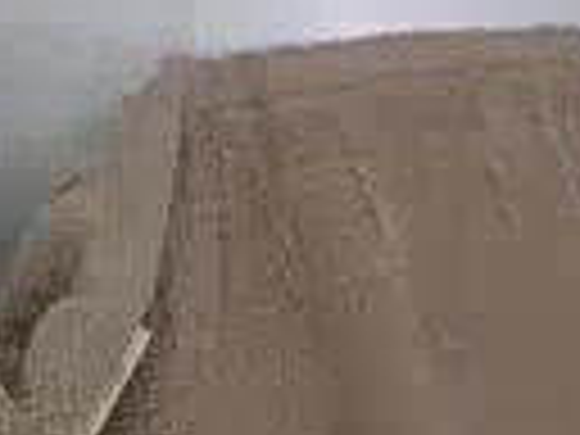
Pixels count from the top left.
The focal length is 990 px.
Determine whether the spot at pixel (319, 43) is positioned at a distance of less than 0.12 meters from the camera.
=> No.
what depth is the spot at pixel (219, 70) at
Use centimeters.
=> 27.1
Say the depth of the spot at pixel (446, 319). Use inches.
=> 11.6
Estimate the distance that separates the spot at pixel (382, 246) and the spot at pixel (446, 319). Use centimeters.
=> 2.9
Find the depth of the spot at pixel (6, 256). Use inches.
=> 9.6
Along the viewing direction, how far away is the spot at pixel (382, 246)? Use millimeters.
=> 288
